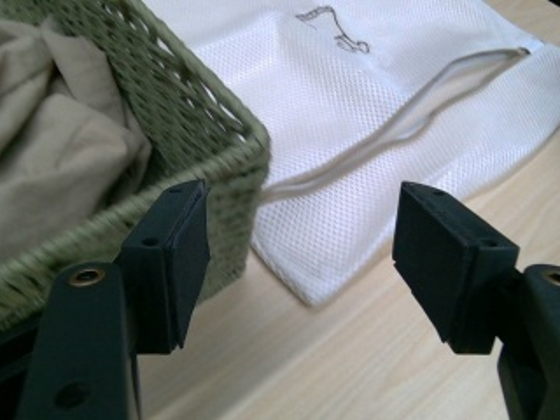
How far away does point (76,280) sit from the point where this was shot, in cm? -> 7.2 cm
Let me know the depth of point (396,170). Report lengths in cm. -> 28.6 cm
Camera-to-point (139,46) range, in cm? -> 19.0 cm
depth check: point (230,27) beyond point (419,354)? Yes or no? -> yes
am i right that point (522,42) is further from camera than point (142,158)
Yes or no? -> yes
